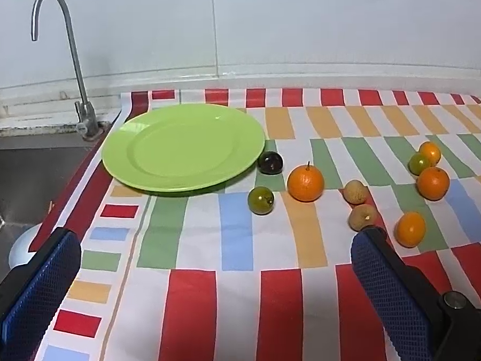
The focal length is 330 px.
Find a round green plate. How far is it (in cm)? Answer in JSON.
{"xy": [183, 147], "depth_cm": 45.2}
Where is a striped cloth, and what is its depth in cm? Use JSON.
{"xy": [273, 320], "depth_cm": 22.7}
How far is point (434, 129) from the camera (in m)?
0.46
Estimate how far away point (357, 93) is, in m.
0.56
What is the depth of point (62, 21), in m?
0.54
